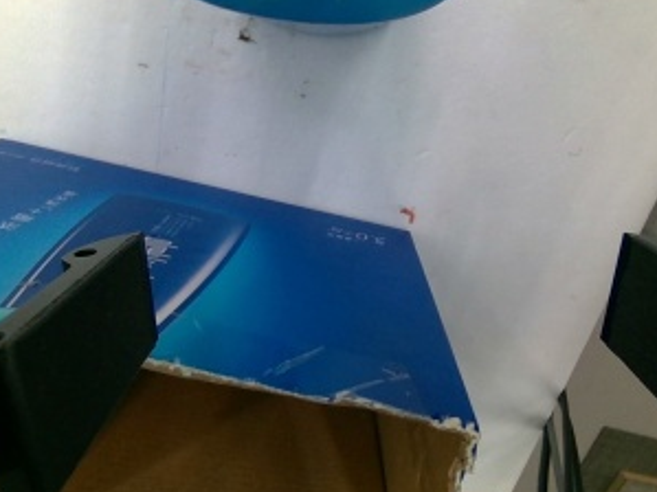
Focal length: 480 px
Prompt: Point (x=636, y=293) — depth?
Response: 3.6 in

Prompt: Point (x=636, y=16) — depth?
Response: 9.5 in

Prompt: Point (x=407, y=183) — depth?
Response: 10.9 in

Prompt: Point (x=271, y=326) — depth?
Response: 6.2 in

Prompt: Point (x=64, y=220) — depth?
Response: 7.5 in

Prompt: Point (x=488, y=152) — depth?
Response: 10.6 in

